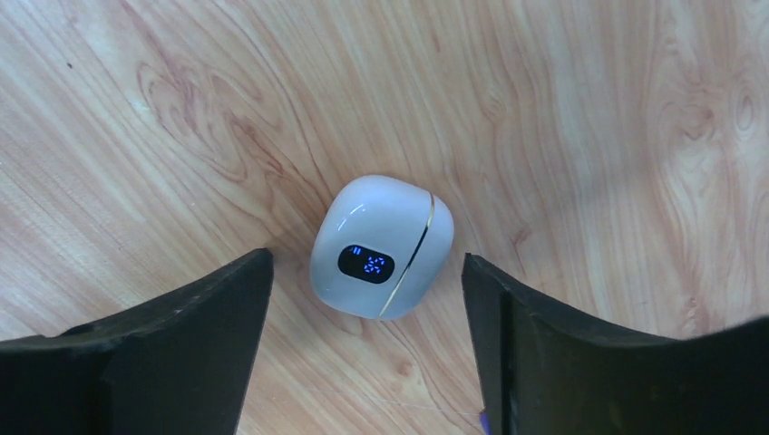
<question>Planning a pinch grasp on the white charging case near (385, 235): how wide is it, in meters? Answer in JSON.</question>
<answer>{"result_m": 0.043}</answer>
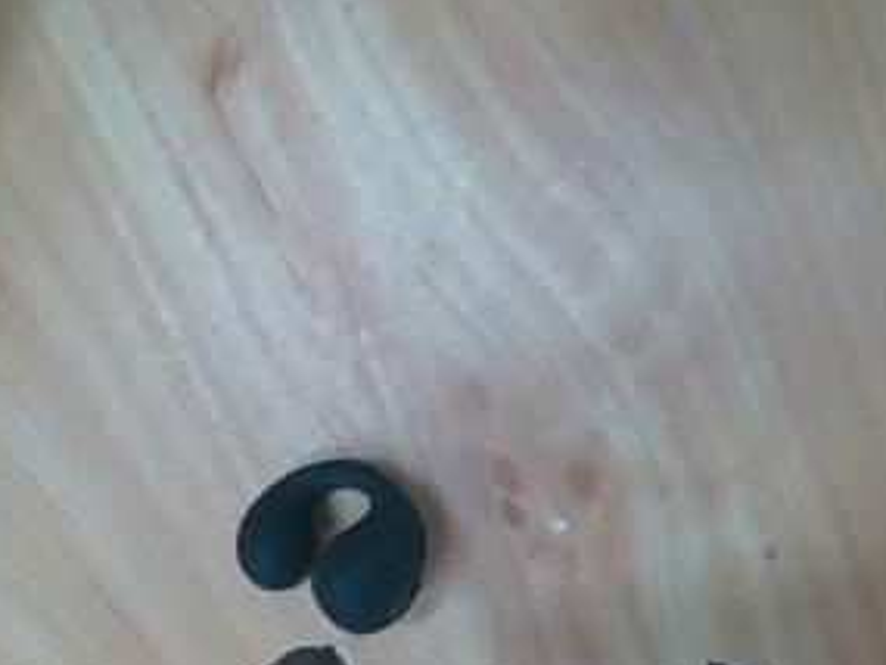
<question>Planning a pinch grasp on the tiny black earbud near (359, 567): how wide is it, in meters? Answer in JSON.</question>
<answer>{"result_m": 0.026}</answer>
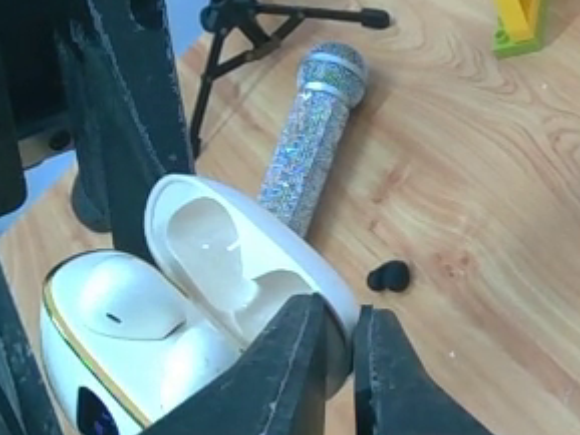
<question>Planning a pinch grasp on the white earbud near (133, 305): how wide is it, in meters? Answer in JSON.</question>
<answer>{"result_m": 0.018}</answer>
